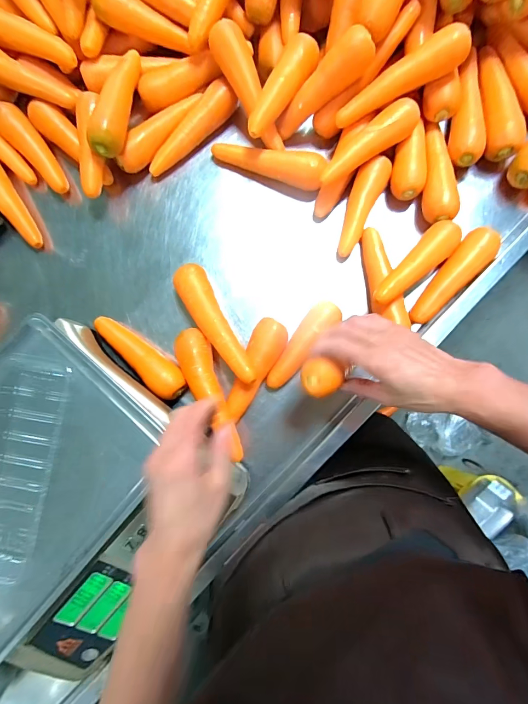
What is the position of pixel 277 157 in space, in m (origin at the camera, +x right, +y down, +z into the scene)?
(0.020, -0.282, 0.504)

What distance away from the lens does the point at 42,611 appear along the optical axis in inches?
15.11

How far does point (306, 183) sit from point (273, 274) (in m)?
0.140

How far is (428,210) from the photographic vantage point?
0.487m

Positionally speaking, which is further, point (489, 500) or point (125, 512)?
point (489, 500)

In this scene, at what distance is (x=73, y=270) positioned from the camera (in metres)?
0.536

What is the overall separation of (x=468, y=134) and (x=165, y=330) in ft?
1.682

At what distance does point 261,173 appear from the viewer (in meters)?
0.524

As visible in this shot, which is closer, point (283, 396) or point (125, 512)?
point (125, 512)

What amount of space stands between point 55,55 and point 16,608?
76.0cm

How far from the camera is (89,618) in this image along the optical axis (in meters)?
0.436

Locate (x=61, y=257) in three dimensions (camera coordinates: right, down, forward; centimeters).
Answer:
(-31.6, -14.8, 54.3)

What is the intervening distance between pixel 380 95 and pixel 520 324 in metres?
1.155

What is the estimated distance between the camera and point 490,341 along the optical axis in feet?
4.208

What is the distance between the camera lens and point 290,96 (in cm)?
49.0

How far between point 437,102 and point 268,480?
0.577m

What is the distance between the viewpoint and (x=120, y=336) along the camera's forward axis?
49.2 centimetres

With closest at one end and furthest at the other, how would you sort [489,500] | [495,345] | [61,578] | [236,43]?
[61,578], [236,43], [489,500], [495,345]

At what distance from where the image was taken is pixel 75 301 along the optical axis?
0.533m

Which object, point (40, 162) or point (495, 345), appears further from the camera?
point (495, 345)

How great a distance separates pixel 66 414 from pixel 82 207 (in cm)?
34.9

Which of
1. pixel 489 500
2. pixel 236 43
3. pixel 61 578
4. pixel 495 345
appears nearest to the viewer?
pixel 61 578

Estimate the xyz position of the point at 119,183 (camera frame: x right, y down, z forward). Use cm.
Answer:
(-23.2, -27.0, 55.8)
